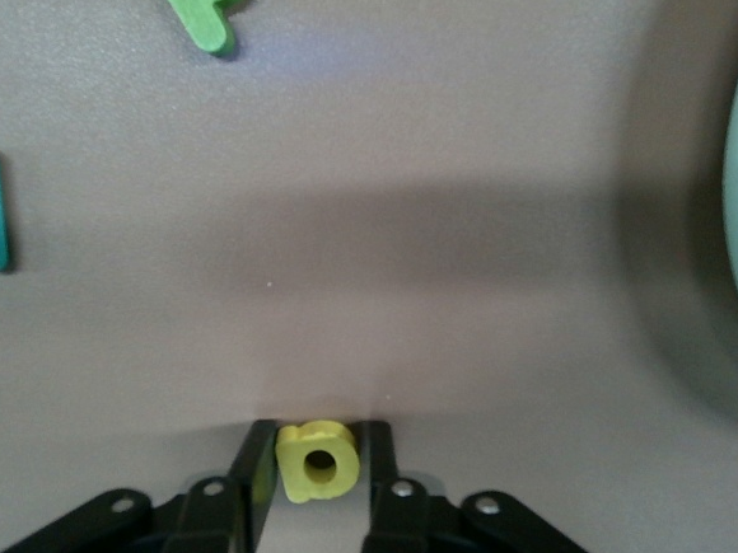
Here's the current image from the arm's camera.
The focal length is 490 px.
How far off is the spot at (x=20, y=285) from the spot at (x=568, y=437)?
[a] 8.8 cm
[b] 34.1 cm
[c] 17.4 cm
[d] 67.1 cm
c
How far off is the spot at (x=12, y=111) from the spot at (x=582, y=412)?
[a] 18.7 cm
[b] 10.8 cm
a
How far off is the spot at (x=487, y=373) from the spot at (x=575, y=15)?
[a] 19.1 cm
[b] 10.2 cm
b
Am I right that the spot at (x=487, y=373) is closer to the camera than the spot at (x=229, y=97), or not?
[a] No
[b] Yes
a
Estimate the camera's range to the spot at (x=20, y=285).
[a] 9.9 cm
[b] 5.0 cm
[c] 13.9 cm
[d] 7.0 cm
c
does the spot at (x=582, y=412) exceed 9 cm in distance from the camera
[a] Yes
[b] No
a
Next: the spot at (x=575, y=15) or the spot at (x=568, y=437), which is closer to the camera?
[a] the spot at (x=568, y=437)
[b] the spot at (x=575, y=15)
b
